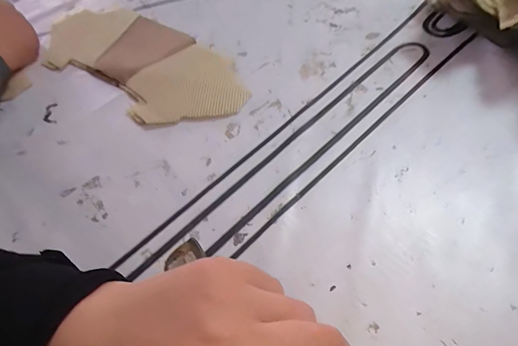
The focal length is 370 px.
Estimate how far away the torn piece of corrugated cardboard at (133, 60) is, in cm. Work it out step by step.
Endpoints: (63, 18), (230, 115)
Actual size ≈ 25.3 cm
Size in pixels = sqrt((230 - 63)^2 + (115 - 18)^2) = 193 px
Distance from the camera = focal length * actual size / size in pixels = 370 * 25.3 / 193 = 48.5 cm
